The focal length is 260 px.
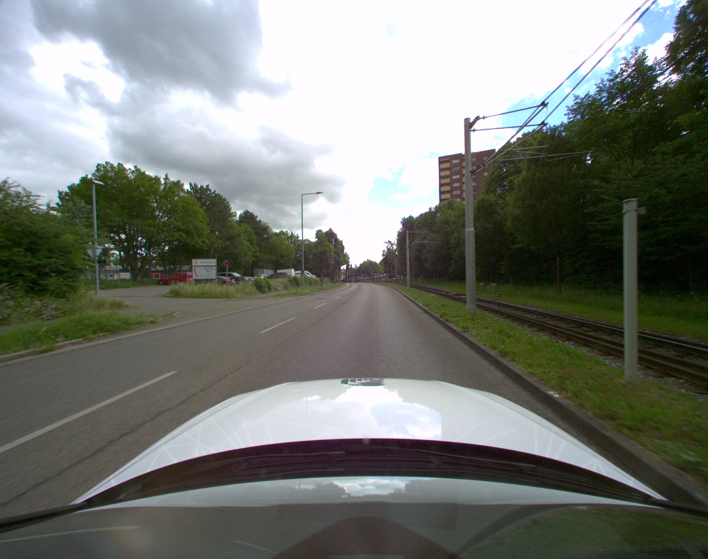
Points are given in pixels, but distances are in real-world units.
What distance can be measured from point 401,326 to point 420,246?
5251 cm

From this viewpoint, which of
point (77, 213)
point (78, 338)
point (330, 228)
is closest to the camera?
point (78, 338)

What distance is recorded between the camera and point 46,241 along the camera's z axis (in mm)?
10148

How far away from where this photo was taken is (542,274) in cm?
2582

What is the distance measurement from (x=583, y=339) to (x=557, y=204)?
1302 centimetres

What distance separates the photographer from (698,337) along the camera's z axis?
6333mm

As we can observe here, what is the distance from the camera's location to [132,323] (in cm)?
812

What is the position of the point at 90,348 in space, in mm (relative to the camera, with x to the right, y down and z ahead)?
(-6220, 1605, 6142)

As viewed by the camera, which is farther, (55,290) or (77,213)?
(77,213)

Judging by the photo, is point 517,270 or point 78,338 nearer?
point 78,338

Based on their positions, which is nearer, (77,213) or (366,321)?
(366,321)

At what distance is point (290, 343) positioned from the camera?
628cm

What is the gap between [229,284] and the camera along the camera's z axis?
2277 cm

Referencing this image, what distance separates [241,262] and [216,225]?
14.7m

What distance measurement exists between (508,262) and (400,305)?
71.4 ft

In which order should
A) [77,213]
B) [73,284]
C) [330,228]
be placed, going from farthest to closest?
[330,228]
[77,213]
[73,284]

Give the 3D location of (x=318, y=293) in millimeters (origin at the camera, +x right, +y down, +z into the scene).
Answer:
(-4363, 1661, 28796)

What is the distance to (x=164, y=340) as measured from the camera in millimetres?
6798

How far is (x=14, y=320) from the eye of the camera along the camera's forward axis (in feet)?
28.9

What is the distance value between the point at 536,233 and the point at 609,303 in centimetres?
690

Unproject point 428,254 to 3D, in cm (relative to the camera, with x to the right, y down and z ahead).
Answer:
(1349, -446, 5151)

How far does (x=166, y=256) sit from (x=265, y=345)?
39.0 metres

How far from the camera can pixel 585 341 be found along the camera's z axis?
6.23m
